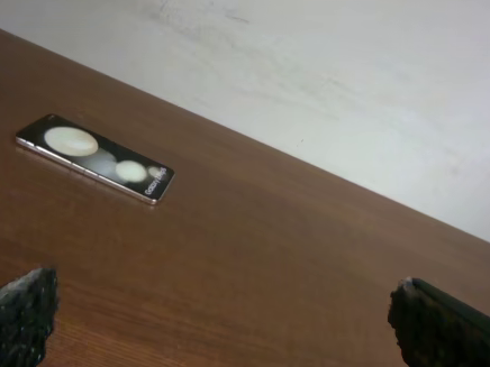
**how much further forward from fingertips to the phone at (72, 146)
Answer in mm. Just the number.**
297

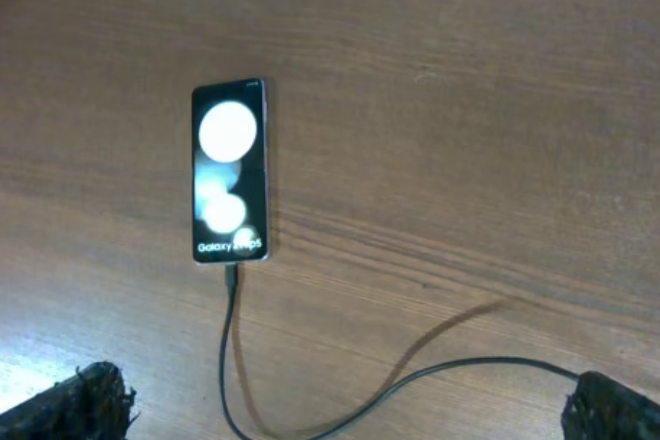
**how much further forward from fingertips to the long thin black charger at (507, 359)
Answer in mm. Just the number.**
206

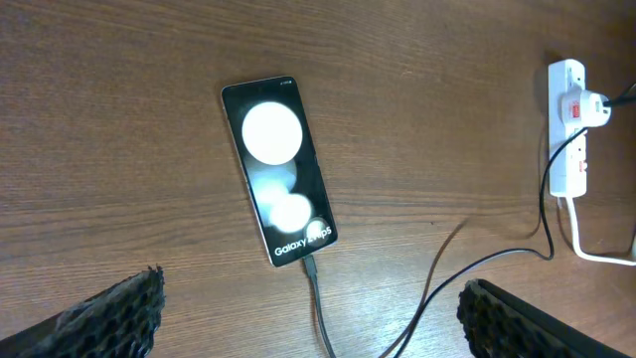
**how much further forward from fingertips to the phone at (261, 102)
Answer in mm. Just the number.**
216

